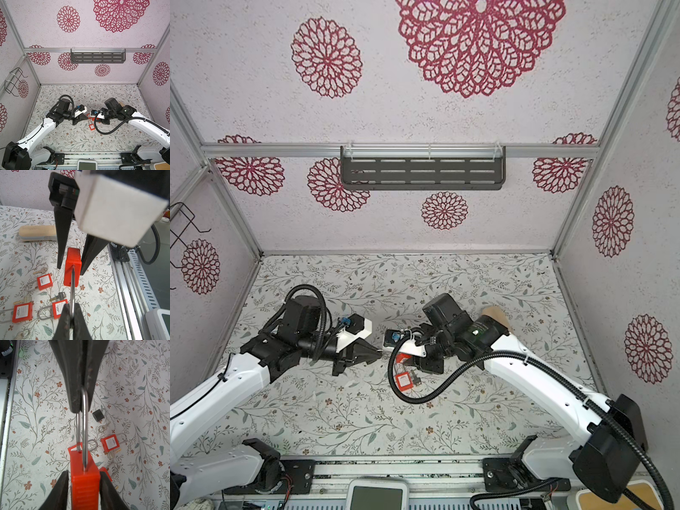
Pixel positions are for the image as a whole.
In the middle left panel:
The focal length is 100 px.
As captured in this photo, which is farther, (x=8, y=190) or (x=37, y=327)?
(x=8, y=190)

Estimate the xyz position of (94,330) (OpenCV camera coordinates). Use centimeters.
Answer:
(2.4, 19.3, 26.6)

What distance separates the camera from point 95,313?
0.293 metres

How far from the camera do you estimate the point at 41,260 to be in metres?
0.366

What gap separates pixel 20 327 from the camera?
0.231m

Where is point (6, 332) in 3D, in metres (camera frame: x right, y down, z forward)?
(-0.200, 0.188, 0.218)

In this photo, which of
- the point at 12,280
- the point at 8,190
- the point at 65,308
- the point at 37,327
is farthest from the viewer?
the point at 8,190

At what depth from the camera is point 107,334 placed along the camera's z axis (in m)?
0.269

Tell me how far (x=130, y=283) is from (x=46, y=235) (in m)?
0.387

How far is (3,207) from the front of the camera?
55.2cm

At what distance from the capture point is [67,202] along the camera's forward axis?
0.102 meters

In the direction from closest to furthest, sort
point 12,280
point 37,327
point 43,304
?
point 37,327 → point 43,304 → point 12,280

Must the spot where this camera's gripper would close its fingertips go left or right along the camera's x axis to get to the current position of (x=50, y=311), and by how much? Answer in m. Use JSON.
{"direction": "left", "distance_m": 0.088}

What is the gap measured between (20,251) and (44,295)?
21.6 cm

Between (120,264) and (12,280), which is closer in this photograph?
(12,280)

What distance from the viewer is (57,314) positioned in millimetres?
252

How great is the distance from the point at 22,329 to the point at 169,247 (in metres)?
0.714

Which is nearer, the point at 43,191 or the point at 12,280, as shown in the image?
the point at 12,280

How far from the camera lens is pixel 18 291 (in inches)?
11.08

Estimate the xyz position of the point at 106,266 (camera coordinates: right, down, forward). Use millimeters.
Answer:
(82, 46, 407)

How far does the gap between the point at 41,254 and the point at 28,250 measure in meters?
0.061

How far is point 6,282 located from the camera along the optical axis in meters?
0.289

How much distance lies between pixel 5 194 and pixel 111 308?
874mm

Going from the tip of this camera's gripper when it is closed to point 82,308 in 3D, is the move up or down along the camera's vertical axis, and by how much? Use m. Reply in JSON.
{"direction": "down", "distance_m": 0.102}

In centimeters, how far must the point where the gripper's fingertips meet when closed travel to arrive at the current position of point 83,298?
23.3

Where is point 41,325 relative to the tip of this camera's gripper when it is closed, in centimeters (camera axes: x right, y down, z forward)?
(-10.2, 13.0, 15.1)

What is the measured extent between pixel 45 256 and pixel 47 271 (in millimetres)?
71
